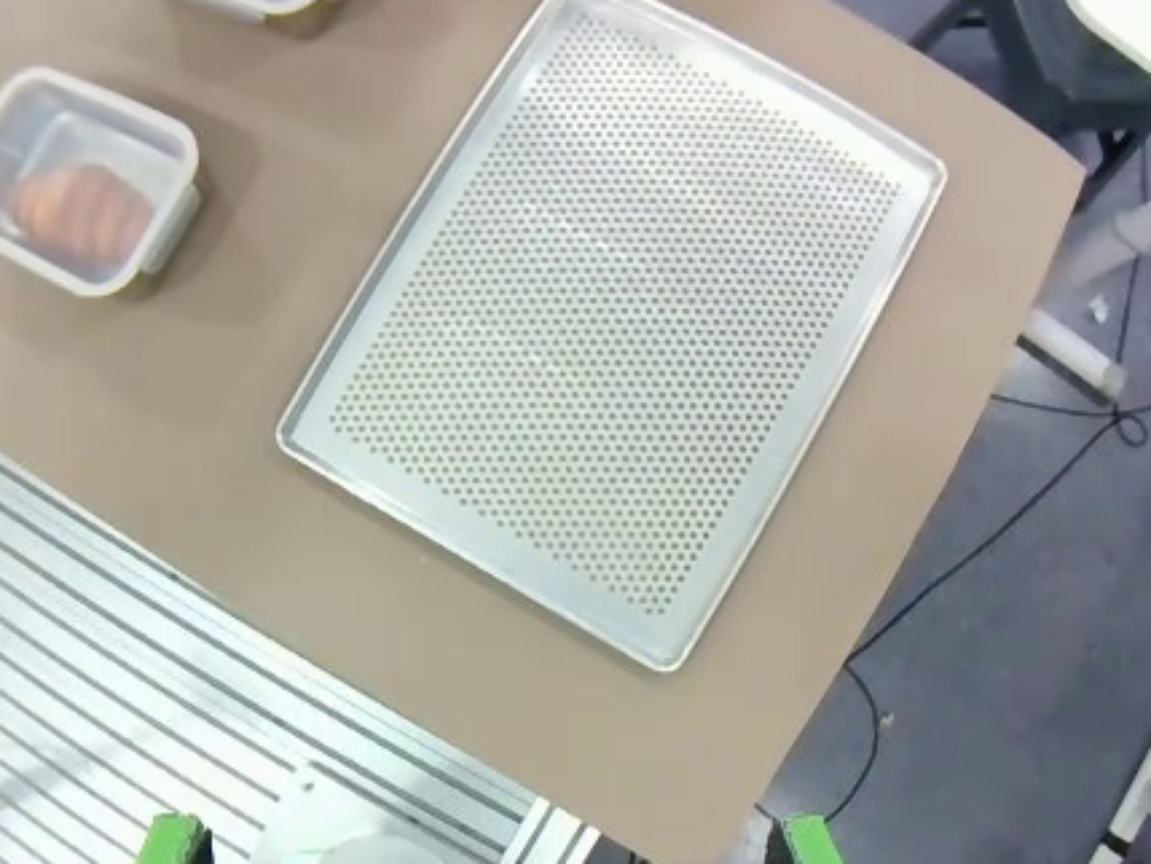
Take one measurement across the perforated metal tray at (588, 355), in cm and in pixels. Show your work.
Real size ≈ 30.8 cm
Edge pixels: (419, 191), (816, 426)
Apparent size = √((816 - 419)² + (426 - 191)²) = 461 px
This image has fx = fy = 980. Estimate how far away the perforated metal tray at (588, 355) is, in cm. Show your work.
Depth = focal length · real size / apparent size = 980 · 30.8 / 461 = 65.5 cm
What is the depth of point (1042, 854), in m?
1.44
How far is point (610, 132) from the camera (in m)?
0.62
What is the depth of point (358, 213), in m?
0.64
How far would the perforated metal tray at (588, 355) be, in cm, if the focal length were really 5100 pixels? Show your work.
Depth = focal length · real size / apparent size = 5100 · 30.8 / 461 = 340.7 cm
